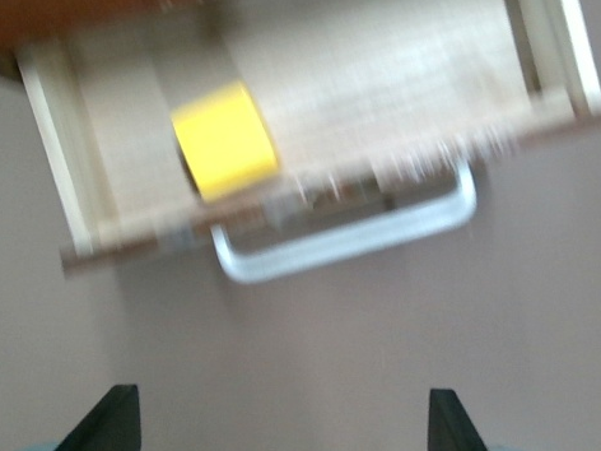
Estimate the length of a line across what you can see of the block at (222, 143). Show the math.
True size ≈ 5.2 cm
Edge pixels: (183, 160), (264, 125)
Size in the image = √((264 − 183)² + (160 − 125)²) = 88 px
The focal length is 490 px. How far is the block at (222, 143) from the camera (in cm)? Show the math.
Distance = focal length × true size ÷ size in the image = 490 × 5.2 ÷ 88 = 29.0 cm
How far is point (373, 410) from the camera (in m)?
0.47
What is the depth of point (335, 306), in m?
0.46
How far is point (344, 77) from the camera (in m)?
0.34
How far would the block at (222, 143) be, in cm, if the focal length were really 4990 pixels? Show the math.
Distance = focal length × true size ÷ size in the image = 4990 × 5.2 ÷ 88 = 294.9 cm
